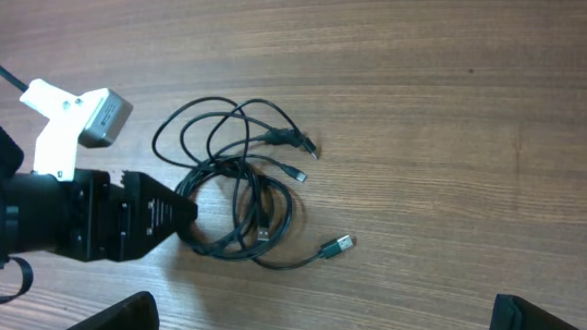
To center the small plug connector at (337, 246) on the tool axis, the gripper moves 0.6 cm to the right and 12.7 cm down.
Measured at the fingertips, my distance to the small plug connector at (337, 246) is 24.9 cm.
